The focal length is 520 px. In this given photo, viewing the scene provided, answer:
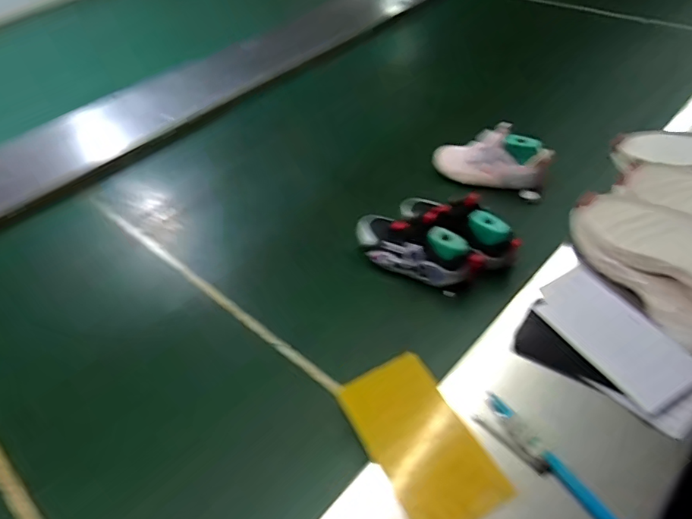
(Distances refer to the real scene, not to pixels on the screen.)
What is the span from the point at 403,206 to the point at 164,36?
1595 mm

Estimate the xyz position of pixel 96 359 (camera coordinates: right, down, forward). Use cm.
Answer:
(-33.9, 13.6, 73.7)

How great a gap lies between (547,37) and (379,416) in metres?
1.087

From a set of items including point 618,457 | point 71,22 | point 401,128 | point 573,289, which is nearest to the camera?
point 618,457

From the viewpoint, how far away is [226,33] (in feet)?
6.581

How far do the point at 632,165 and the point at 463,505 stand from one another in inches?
21.68

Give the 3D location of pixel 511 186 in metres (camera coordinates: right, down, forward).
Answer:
(0.270, -0.119, 0.832)

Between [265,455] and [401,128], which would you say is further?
[401,128]

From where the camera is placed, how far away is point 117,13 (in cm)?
197.5

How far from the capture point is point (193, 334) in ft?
2.486

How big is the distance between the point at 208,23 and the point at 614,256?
183.9cm

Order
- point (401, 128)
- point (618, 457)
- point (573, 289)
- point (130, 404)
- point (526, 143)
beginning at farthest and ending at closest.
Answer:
1. point (401, 128)
2. point (526, 143)
3. point (130, 404)
4. point (573, 289)
5. point (618, 457)

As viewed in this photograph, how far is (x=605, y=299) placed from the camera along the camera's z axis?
61.4cm

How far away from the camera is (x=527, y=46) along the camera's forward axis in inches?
51.51

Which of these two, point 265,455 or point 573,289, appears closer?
point 573,289

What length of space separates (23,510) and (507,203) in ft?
2.498

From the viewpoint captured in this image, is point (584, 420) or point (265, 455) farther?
point (265, 455)

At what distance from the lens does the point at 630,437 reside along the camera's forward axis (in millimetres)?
526

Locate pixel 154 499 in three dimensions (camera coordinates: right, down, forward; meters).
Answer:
(-0.250, 0.316, 0.703)

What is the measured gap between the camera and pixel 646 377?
1.748 feet

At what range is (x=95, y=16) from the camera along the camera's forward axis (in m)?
1.955

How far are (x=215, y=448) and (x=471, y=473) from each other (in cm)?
39.1

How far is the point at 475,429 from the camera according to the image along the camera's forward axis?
0.534m
